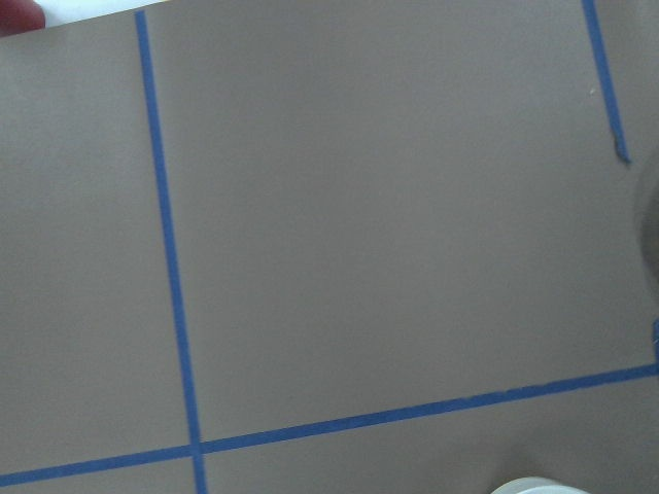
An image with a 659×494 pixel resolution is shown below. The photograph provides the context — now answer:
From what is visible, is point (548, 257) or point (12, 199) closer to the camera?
point (548, 257)

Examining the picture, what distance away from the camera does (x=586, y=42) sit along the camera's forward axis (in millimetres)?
419

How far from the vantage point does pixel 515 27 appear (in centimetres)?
42.3

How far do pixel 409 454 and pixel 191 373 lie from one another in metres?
0.200

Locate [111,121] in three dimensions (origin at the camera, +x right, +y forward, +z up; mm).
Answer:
(-199, 436, 116)

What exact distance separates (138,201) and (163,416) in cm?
19.1

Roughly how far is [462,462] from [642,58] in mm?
383

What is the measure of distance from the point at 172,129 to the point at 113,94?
0.065 m

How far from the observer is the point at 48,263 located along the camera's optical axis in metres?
0.429

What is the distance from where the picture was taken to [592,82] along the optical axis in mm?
417

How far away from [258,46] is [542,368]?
0.376 metres

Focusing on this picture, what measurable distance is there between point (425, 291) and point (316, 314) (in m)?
0.096

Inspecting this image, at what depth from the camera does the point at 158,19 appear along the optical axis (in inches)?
17.34

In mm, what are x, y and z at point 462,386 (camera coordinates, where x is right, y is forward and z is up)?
(113, 405, -117)

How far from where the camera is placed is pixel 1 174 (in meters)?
0.437

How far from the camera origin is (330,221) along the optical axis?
0.420 m

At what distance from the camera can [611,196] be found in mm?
410

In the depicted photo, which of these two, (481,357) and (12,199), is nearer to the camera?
(481,357)

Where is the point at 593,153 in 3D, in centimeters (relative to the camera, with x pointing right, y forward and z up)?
(22.8, 41.3, 8.2)

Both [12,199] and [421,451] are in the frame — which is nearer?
[421,451]

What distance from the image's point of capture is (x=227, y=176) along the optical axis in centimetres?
42.7
